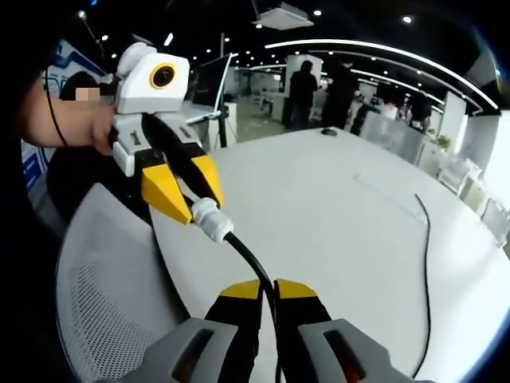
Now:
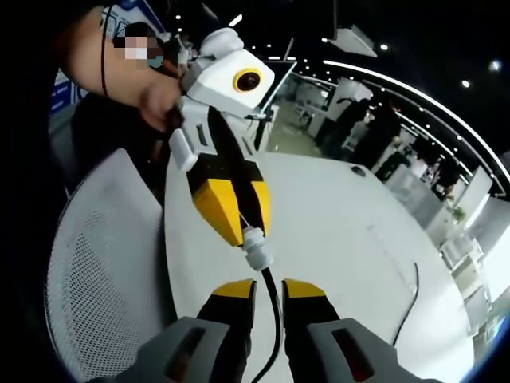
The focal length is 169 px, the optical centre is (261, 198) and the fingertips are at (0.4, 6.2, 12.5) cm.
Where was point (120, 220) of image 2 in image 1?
[115, 246]
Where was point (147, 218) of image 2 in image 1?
[140, 239]
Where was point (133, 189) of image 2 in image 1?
[118, 215]
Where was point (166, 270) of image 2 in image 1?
[172, 281]
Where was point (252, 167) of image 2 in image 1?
[191, 148]
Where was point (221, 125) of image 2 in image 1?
[156, 124]
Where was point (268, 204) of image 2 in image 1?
[215, 174]
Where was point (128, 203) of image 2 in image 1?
[117, 229]
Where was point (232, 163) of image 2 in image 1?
[169, 150]
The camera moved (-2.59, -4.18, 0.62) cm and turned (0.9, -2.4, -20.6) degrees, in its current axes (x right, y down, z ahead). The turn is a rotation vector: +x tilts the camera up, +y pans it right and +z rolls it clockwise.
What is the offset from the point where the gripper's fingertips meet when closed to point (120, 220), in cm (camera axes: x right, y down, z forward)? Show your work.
Match in image 1: (115, 246)
Lens distortion: too large to triangulate
Depth by eye ≈ 19.2 cm
Right of the camera ≈ -21.8 cm
Down from the camera ≈ 3.4 cm
Offset = (right, down, depth) − fingertips = (-21.8, 3.4, 19.2) − (0.4, 6.2, 12.5) = (-22.2, -2.8, 6.7) cm
Would closing now pinch that exact spot? no
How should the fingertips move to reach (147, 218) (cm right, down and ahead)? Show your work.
Match in image 1: (140, 239)
Lens distortion: too large to triangulate
Depth by eye ≈ 26.4 cm
Right of the camera ≈ -21.4 cm
Down from the camera ≈ 3.7 cm
Offset = (right, down, depth) − fingertips = (-21.4, 3.7, 26.4) − (0.4, 6.2, 12.5) = (-21.8, -2.5, 13.9) cm
Would closing now pinch that exact spot? no
